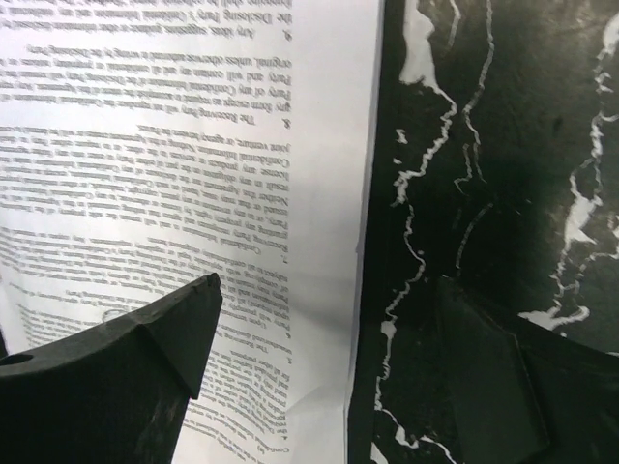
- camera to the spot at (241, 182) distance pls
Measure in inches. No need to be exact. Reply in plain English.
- I'd say 6 inches.
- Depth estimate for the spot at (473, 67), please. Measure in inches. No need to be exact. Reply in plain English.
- Roughly 5 inches.
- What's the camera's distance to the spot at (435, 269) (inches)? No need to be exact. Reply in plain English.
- Close to 6 inches.
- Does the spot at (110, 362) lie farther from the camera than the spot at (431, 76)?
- No.
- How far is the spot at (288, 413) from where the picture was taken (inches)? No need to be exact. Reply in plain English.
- 8 inches or so.
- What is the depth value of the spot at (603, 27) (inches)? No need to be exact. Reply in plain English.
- Around 4 inches.
